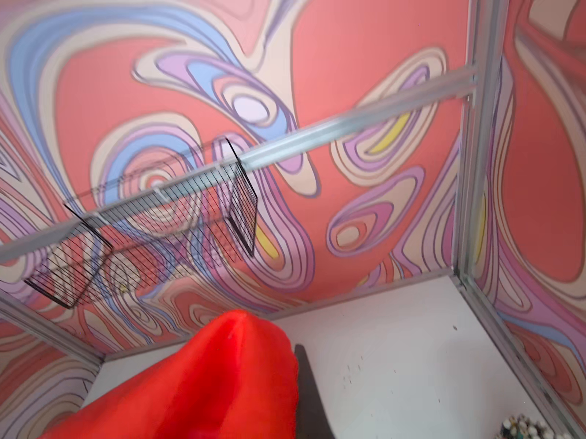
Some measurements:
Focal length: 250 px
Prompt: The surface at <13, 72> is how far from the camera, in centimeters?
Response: 41.7

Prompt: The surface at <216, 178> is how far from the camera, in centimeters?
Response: 50.0

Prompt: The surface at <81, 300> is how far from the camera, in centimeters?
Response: 70.3

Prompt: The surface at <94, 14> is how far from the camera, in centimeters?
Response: 38.0

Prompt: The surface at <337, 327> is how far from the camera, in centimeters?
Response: 64.1

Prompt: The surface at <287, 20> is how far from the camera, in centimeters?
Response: 38.8

